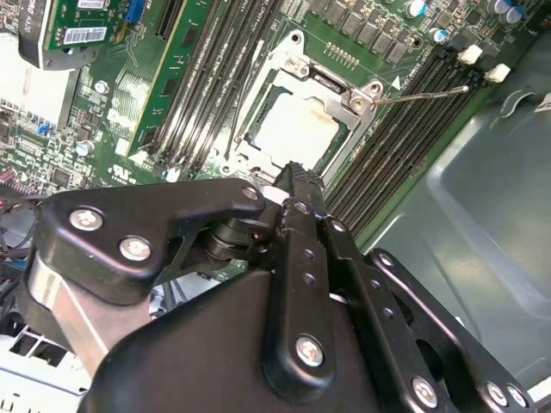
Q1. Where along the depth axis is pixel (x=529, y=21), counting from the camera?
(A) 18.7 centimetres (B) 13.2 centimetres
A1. A

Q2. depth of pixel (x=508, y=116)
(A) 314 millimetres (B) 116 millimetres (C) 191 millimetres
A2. C

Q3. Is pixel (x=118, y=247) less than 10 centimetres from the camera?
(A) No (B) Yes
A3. B

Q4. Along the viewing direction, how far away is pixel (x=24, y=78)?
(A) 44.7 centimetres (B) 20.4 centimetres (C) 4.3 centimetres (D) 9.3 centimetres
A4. B

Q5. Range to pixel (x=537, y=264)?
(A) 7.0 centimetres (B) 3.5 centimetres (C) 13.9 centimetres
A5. C

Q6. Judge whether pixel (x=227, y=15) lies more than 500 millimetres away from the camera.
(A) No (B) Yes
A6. A

